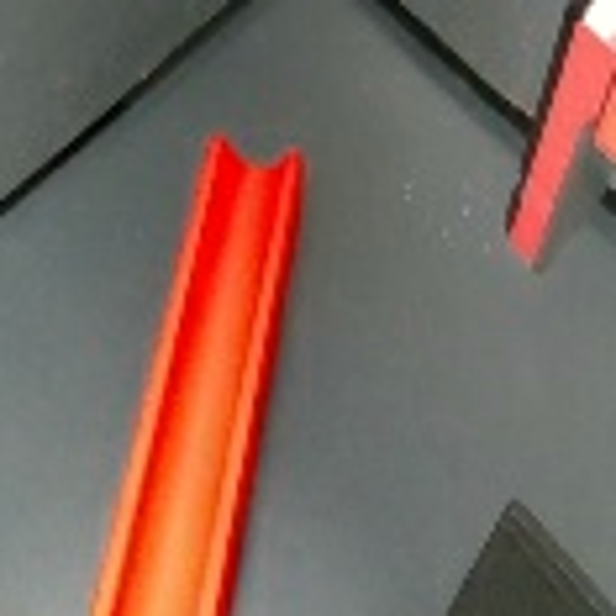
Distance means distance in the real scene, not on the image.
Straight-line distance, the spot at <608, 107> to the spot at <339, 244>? Around 215 millimeters.
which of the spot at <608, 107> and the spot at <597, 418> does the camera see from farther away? My answer is the spot at <597, 418>.
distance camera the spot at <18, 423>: 303 millimeters or so.
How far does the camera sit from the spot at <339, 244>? The spot at <339, 244> sits about 334 millimeters away.
